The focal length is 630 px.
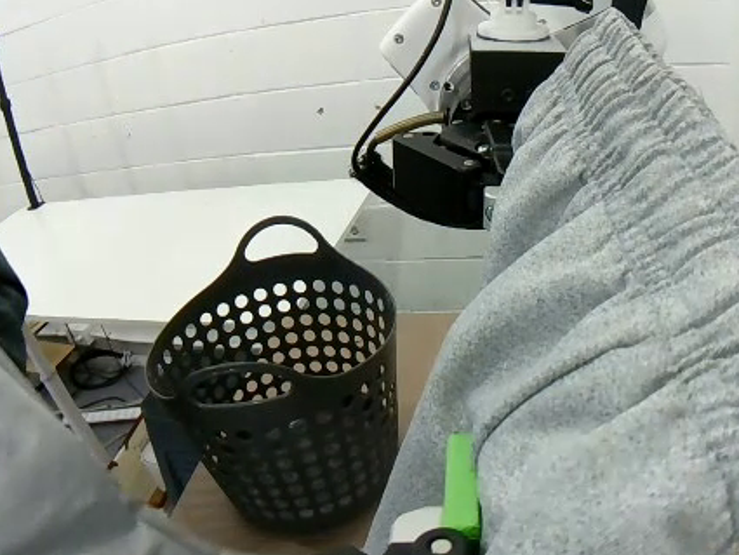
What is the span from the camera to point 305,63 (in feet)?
5.552

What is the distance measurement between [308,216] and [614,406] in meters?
1.179

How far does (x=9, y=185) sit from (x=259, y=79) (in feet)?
3.708

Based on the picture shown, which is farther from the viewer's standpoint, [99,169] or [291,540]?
[99,169]

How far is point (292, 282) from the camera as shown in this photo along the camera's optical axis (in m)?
0.693

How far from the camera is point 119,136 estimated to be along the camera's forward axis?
1.921m

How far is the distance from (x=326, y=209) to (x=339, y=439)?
80.2 cm

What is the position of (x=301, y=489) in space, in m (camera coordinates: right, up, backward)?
(-0.063, -0.192, -0.547)

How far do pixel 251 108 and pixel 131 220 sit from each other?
1.837ft

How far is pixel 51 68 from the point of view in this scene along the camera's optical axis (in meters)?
1.844

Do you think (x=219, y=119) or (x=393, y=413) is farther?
(x=219, y=119)

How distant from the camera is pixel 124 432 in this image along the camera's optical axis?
5.667ft

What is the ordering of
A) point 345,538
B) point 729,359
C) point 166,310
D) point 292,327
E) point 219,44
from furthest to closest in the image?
point 219,44 > point 166,310 > point 292,327 > point 345,538 > point 729,359

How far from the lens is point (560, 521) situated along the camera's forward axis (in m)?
0.084

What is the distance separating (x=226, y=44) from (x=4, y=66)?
888 millimetres

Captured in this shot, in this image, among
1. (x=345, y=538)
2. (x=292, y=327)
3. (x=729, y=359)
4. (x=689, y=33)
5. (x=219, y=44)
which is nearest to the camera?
(x=729, y=359)

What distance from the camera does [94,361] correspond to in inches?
77.82

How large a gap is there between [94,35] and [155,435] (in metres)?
1.271

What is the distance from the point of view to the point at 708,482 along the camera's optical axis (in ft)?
0.245

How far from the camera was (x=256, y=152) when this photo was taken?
184.1cm

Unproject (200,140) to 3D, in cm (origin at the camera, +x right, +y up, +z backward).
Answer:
(-52.4, 41.9, -186.3)

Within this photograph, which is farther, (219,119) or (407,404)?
(219,119)

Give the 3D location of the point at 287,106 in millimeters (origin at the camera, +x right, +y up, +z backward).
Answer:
(-240, 488, -1759)
